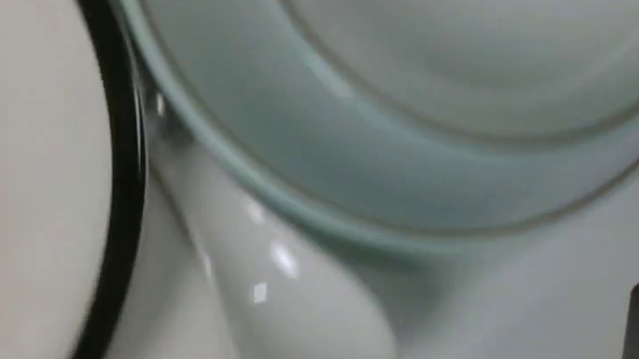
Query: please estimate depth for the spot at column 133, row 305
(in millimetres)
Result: 221
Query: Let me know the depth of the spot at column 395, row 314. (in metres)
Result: 0.230
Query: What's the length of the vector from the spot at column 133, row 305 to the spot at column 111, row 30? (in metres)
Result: 0.074
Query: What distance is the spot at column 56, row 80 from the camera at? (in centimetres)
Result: 20.7
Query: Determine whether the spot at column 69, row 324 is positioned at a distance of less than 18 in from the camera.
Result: Yep
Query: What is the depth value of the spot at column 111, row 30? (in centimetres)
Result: 20.4
